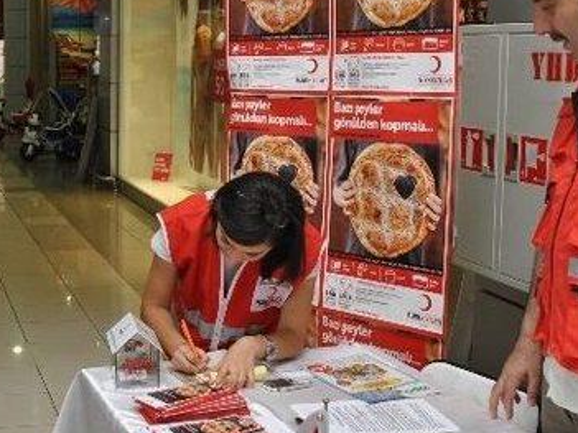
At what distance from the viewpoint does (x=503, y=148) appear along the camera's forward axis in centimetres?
354

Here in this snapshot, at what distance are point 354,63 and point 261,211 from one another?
4.68ft

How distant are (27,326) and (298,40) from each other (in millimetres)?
2701

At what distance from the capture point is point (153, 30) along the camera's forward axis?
11.1 meters

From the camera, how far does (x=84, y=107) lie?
1422cm

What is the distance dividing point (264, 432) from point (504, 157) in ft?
5.46

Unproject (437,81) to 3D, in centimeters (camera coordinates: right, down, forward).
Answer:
(47, -43, 359)

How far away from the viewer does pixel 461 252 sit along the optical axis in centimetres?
381

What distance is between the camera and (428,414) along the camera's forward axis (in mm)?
2294

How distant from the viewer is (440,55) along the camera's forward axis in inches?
141

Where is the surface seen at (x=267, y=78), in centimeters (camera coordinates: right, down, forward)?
(-8, -52, 421)

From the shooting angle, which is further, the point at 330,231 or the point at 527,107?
the point at 330,231

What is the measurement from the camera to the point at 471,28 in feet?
12.0

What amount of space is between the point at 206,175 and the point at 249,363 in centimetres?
726

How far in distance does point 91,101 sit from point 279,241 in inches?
414

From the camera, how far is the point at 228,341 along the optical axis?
2846mm

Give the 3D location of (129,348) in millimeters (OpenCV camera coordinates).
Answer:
(-350, 289, 2442)

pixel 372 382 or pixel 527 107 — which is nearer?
pixel 372 382

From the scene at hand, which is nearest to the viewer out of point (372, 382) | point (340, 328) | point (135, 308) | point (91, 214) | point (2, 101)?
point (372, 382)

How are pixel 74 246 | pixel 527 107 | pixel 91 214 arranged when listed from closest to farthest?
pixel 527 107, pixel 74 246, pixel 91 214

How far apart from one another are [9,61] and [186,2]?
996cm

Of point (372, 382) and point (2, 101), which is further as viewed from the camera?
point (2, 101)

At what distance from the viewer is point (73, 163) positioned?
14.3 m
